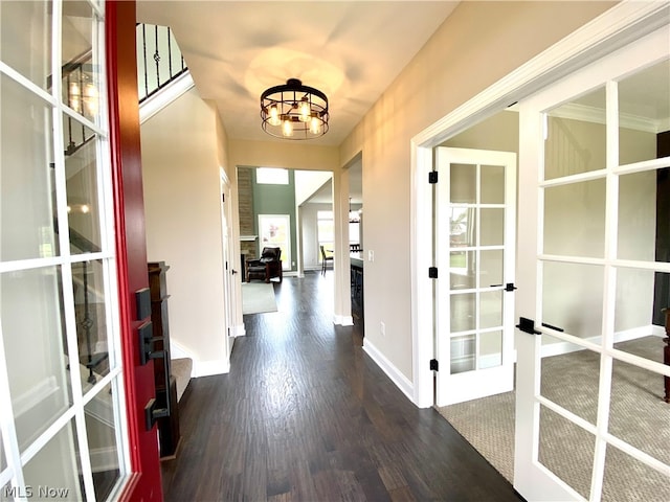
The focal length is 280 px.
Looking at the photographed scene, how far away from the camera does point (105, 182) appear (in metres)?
0.75

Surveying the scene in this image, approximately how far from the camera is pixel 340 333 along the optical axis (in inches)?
157

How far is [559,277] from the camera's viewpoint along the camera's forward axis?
1.41m

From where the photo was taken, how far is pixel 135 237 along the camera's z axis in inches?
33.3

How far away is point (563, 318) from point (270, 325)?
3802mm

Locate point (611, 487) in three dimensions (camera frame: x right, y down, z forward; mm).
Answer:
(1393, 1193, 1392)

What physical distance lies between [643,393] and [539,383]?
0.49 meters

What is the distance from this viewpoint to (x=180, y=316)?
2.80 metres

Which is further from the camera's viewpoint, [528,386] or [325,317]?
[325,317]

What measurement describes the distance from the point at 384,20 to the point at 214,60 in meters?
1.29

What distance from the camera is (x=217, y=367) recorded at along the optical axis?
287cm

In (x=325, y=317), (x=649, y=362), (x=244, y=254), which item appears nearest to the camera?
(x=649, y=362)

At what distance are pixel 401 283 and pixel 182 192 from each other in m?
2.30

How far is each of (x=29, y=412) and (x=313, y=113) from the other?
2.29m

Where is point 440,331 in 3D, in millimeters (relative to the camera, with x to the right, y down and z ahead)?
(841, 641, 2213)

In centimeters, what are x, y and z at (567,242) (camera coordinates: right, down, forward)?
(117, -4, 138)

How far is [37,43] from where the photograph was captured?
2.01ft

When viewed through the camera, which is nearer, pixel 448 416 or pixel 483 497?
pixel 483 497

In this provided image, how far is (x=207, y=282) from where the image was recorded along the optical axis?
284cm

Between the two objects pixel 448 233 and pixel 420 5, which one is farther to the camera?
pixel 448 233

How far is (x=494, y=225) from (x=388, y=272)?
3.30 feet

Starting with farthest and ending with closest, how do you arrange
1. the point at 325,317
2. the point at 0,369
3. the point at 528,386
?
the point at 325,317 > the point at 528,386 > the point at 0,369

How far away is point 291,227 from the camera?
407 inches
